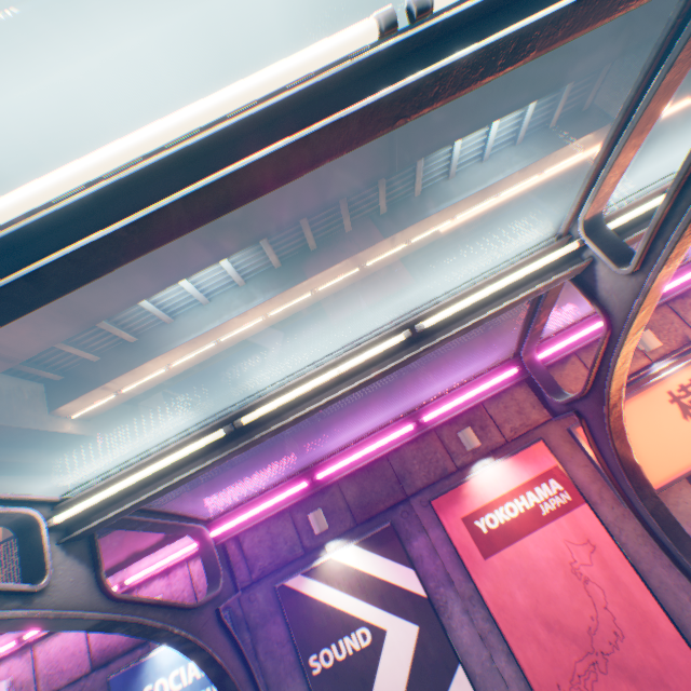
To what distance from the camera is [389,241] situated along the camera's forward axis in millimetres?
15352

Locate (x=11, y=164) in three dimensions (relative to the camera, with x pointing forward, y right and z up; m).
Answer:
(8.31, -8.04, 4.35)

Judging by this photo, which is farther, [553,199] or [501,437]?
[553,199]

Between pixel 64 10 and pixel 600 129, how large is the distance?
19.6 metres

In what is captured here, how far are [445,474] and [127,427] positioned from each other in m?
17.9

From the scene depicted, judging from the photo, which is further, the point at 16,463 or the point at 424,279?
the point at 424,279

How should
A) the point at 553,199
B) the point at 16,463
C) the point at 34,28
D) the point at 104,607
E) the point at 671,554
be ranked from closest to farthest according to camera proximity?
the point at 104,607 → the point at 671,554 → the point at 34,28 → the point at 16,463 → the point at 553,199

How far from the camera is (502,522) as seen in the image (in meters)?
6.76

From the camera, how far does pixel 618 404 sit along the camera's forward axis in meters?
5.16

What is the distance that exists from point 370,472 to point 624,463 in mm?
4465

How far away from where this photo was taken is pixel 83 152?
29.1 ft

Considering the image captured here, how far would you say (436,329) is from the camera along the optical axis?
424 centimetres

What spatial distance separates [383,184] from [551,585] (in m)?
13.5

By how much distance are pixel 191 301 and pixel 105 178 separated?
19.9ft

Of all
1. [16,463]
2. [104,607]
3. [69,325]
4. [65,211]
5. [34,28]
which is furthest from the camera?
[16,463]

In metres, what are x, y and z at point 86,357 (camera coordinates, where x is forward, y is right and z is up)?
(14.55, -10.89, -0.52)

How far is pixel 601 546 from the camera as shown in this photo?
21.0ft

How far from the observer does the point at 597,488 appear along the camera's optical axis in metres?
6.87

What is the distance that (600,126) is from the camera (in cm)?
1555

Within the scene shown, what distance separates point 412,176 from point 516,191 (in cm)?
573

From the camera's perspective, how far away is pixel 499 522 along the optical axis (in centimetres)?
677

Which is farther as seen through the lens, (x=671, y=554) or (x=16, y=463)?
(x=16, y=463)

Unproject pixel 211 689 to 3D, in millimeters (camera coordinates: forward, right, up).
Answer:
(6492, -2526, -6462)
